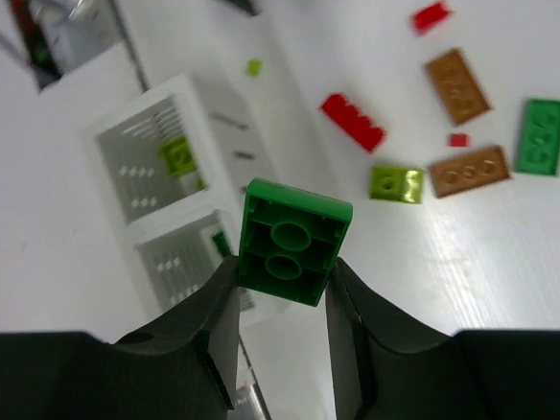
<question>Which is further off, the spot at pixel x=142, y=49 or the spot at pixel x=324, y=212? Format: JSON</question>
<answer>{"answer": "spot at pixel x=142, y=49"}</answer>
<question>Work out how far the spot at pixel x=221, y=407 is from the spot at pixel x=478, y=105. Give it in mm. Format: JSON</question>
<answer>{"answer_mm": 332}</answer>
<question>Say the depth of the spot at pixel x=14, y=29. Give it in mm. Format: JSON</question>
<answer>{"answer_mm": 466}</answer>
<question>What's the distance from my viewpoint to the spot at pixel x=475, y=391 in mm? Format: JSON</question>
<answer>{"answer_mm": 37}</answer>
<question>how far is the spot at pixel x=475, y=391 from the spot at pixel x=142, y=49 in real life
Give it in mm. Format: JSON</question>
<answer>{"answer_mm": 469}</answer>
